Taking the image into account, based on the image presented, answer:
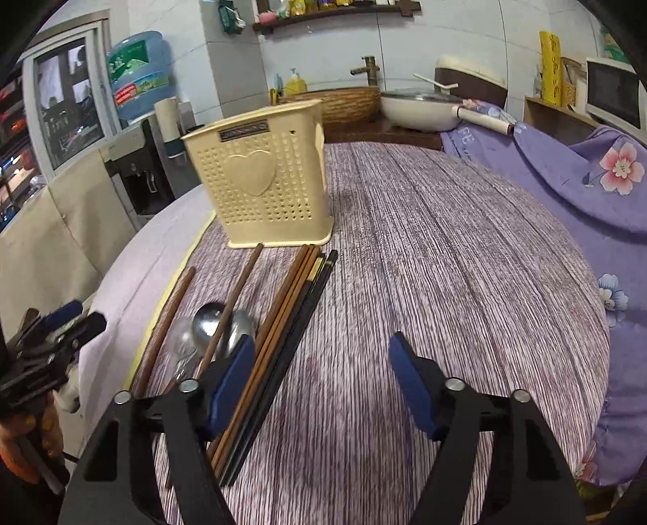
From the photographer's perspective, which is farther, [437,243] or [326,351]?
[437,243]

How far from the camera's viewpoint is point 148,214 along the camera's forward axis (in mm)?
905

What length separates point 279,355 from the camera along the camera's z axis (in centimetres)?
18.7

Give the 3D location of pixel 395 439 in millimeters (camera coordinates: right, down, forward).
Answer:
(46, 107, 128)

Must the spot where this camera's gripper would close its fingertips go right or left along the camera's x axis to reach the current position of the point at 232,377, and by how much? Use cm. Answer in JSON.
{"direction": "left", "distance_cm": 3.5}

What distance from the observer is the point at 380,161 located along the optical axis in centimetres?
45.8

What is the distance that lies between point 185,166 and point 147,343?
90.2cm

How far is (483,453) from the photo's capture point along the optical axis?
10.4cm

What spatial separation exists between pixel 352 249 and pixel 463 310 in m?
0.134

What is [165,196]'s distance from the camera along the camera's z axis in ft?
2.680

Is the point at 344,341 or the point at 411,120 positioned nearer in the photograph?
the point at 344,341

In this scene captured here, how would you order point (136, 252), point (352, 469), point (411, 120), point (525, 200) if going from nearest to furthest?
point (352, 469) → point (525, 200) → point (136, 252) → point (411, 120)

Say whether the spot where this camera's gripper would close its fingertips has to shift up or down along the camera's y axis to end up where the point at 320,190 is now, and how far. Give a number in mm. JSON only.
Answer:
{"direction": "up", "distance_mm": 120}

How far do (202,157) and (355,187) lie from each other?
9.58 inches

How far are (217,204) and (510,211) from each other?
0.405 meters

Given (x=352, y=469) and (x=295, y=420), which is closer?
(x=352, y=469)

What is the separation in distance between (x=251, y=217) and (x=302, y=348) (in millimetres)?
161

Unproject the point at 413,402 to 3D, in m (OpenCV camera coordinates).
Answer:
(0.033, 0.047, 0.078)

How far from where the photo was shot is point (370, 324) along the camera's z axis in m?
0.197

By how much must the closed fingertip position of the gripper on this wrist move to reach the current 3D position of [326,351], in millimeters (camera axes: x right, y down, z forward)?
(1, 25, 57)

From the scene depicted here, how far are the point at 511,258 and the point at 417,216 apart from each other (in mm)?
132

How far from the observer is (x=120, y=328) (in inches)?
8.87

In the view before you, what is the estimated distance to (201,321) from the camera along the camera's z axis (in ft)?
0.640

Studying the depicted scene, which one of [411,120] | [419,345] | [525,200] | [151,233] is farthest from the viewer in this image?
[411,120]

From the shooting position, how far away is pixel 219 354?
0.603ft

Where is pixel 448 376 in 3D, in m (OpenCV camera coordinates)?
(0.090, 0.075, 0.153)

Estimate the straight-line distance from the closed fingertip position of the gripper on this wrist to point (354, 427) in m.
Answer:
0.069
